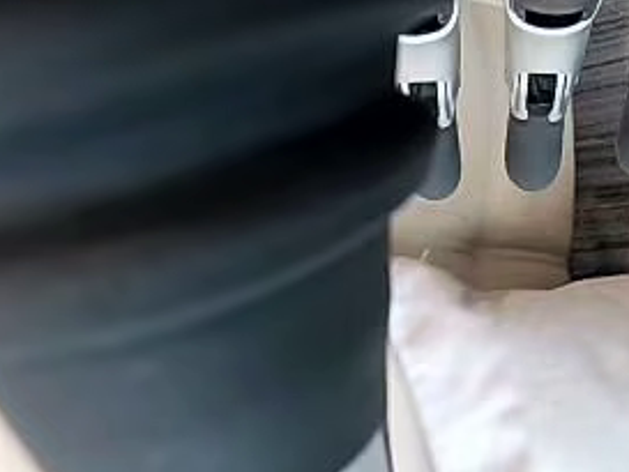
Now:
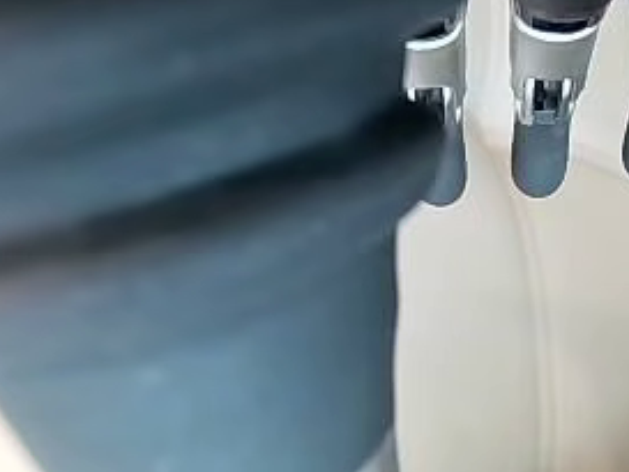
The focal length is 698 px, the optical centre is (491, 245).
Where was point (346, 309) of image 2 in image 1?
on the gripper
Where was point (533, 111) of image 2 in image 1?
on the gripper
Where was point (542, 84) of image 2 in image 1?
on the gripper
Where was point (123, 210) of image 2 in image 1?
on the gripper
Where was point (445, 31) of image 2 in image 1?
on the gripper
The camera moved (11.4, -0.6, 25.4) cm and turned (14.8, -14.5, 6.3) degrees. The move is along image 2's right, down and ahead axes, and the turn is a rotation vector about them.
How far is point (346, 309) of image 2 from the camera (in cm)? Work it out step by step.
In image 1: it moves with the camera, so can't triangulate
Depth ≈ 6.1 cm
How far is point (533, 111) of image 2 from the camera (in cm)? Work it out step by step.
In image 1: it moves with the camera, so can't triangulate
Depth ≈ 16.8 cm
